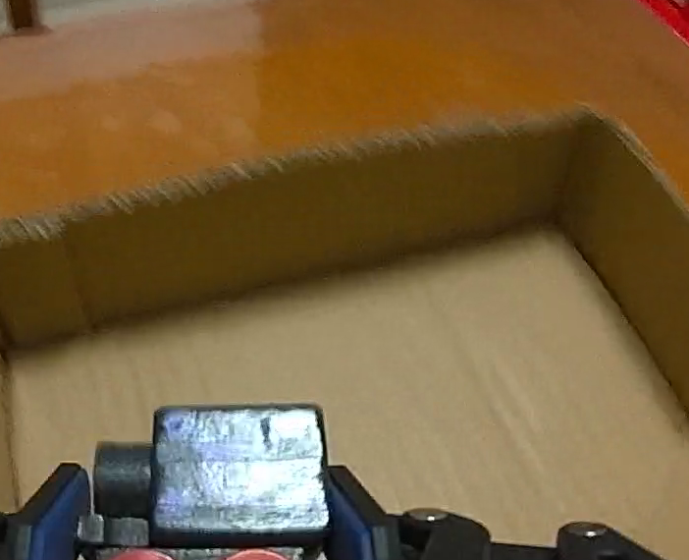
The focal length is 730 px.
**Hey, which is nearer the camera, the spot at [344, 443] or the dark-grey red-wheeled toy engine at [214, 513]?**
the dark-grey red-wheeled toy engine at [214, 513]

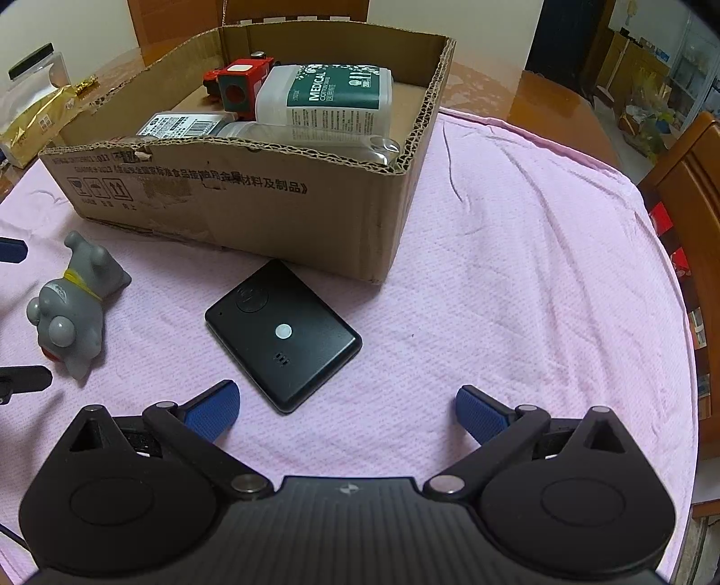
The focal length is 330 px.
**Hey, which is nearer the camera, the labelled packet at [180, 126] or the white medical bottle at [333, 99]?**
the white medical bottle

